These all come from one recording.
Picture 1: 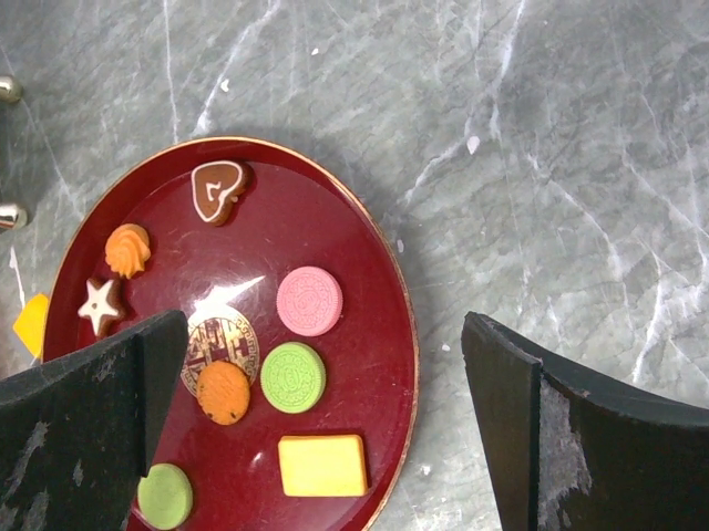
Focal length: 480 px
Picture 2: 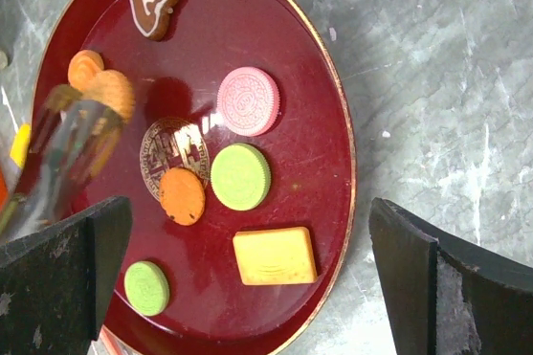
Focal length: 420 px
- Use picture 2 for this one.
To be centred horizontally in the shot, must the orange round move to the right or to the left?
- Right.
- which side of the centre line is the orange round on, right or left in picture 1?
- Left.
